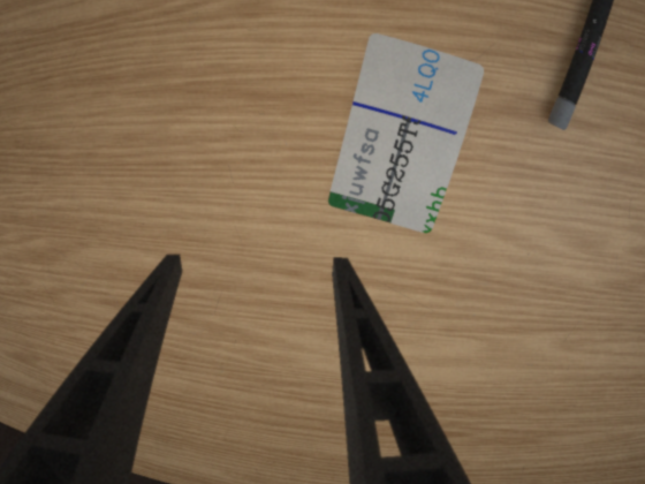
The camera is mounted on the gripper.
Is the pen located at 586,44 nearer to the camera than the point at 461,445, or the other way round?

pen located at 586,44

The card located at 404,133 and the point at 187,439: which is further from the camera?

point at 187,439

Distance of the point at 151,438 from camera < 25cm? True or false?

false

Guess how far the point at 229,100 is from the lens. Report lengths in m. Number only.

0.198

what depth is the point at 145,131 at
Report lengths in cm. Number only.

21.0

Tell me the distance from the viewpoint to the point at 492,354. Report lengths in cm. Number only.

24.0

